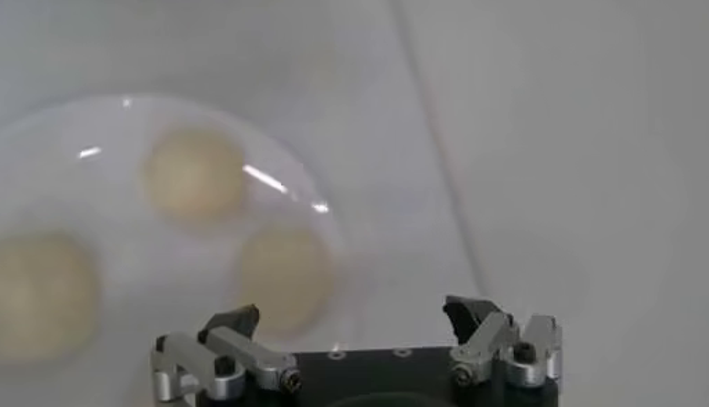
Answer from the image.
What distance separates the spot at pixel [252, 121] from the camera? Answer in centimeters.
43.7
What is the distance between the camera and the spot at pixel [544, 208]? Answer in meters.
0.454
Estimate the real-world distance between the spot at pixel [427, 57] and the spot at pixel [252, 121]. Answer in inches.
9.7
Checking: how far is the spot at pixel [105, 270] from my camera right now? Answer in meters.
0.325
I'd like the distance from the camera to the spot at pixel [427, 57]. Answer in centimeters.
56.4
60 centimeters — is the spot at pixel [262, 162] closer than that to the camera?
yes
